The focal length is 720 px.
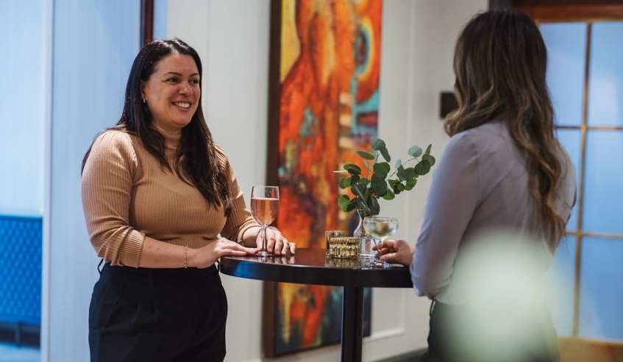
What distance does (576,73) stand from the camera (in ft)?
16.1

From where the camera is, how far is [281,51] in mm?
3891

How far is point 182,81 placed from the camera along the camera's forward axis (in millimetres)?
2396

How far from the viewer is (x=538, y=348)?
5.31ft

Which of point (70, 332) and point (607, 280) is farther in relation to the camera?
point (607, 280)

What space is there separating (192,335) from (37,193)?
1608 millimetres

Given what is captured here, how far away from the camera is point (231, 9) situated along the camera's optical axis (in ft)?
12.0

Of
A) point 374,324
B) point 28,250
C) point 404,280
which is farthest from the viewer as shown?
point 374,324

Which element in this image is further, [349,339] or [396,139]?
[396,139]

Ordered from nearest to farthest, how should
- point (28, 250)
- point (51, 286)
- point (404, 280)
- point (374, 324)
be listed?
point (404, 280) → point (51, 286) → point (28, 250) → point (374, 324)

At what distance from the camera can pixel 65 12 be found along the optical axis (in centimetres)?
310

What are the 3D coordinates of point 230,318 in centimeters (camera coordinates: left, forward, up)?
(42, 372, -71)

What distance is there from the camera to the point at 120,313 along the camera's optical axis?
2178mm

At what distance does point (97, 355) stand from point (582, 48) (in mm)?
3934

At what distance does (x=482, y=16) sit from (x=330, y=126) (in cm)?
260

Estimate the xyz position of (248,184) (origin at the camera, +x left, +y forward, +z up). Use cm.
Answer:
(33, 378, -2)

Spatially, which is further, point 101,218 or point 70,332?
point 70,332

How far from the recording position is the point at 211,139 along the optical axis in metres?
2.55

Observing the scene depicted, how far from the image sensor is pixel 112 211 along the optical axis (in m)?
2.14

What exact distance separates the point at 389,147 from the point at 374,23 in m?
0.83

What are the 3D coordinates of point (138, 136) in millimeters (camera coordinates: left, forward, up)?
(561, 2326, 146)

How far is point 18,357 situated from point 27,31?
1.57 m

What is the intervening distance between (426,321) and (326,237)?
126 inches
